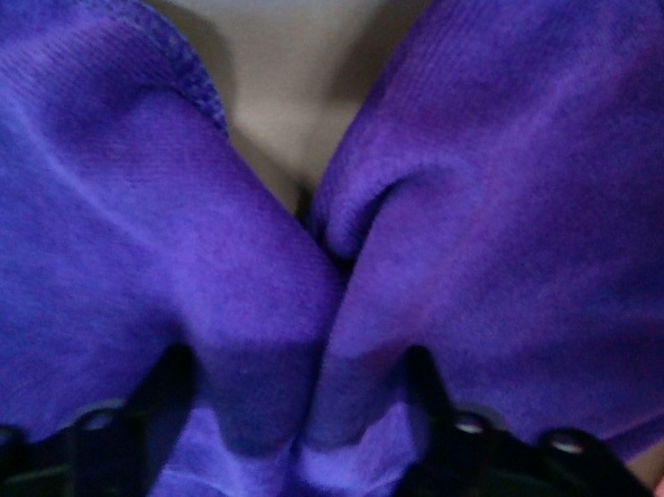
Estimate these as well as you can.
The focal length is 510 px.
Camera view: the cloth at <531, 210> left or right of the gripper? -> right
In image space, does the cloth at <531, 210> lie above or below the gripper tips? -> above
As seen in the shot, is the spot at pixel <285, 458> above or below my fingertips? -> below
